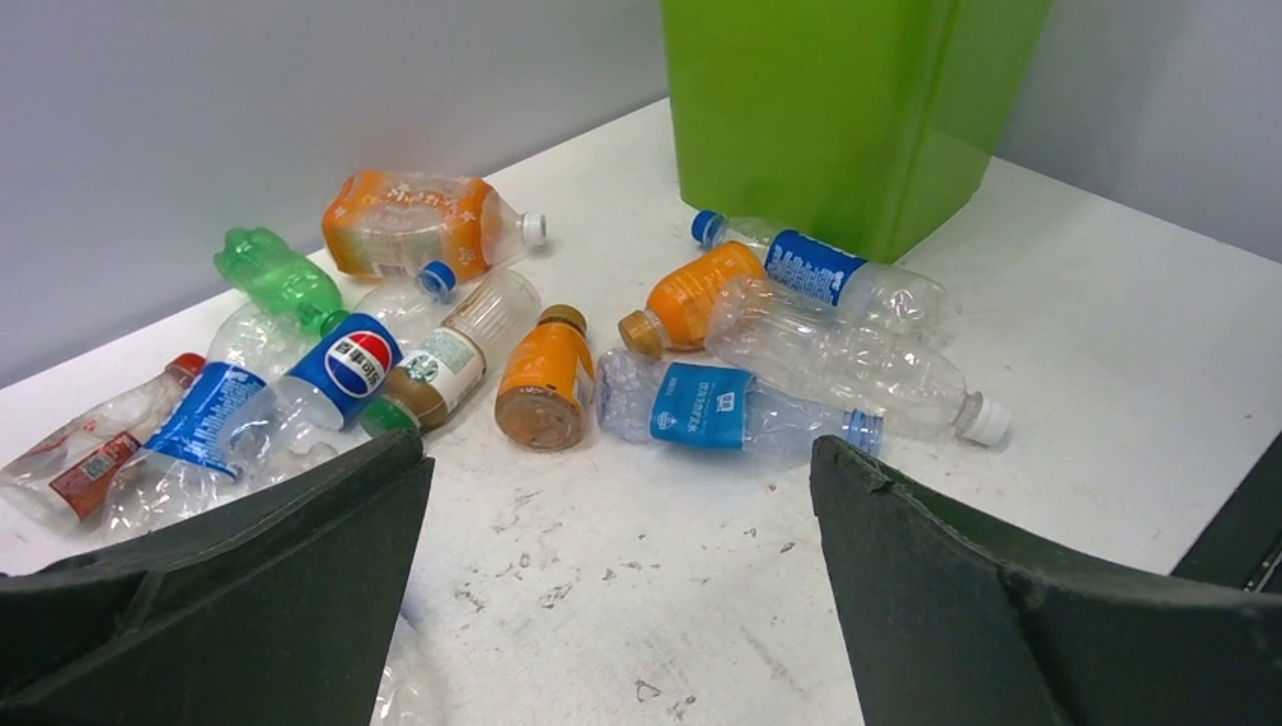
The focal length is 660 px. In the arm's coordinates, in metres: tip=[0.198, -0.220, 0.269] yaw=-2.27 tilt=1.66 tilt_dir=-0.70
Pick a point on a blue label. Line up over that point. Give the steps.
Blue label: at (697, 410)
Where the gripper would land: below the image
Gap right in the image ≈ 0.028 m
Gap up in the image ≈ 0.200 m
Image right, in the arm's axes = (cos(yaw), sin(yaw)) = (cos(-2.27), sin(-2.27)) = (-0.644, -0.765)
Image up, in the arm's axes = (-sin(yaw), cos(yaw)) = (0.765, -0.644)
Move = gap right × image right + gap up × image up = 0.028 × (-0.644, -0.765) + 0.200 × (0.765, -0.644) = (0.135, -0.150) m
Goal = tip + move = (0.198, -0.220) + (0.135, -0.150) = (0.333, -0.370) m
Length of the move = √(0.135² + (-0.150)²) = 0.202 m
Lined up before the move (within 0.02 m)? 0.202 ≥ 0.02, so no
